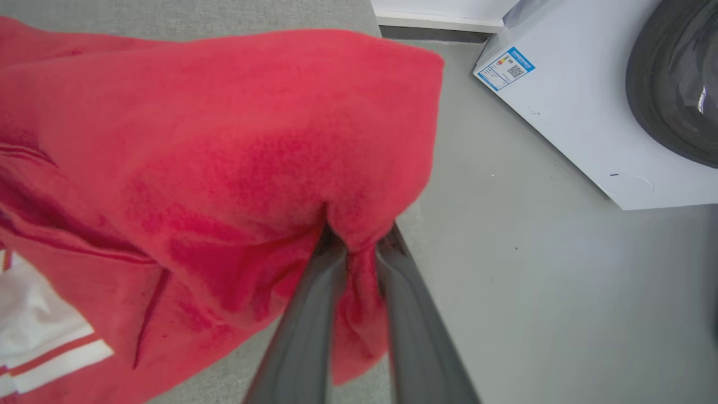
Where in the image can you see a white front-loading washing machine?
(566, 118)

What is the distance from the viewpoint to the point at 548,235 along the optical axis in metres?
0.577

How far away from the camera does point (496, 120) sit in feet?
2.012

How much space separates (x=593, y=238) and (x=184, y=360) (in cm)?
78.4

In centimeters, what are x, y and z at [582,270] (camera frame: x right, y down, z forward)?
(49.4, 15.9, 58.7)

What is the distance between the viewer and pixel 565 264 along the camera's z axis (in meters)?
0.577

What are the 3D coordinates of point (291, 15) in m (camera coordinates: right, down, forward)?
(-0.045, -0.126, 0.188)

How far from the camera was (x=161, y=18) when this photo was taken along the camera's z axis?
0.154 metres

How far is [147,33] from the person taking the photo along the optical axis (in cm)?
14.9

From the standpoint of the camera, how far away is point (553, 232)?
58.2 cm

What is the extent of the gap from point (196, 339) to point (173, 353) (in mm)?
13

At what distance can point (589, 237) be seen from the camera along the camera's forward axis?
1.988 ft

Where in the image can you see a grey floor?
(533, 291)

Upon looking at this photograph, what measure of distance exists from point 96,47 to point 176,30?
41mm

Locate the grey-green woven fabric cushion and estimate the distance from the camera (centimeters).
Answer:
(224, 13), 16.8 centimeters

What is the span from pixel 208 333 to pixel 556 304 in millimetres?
664

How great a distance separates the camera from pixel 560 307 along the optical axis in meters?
0.559
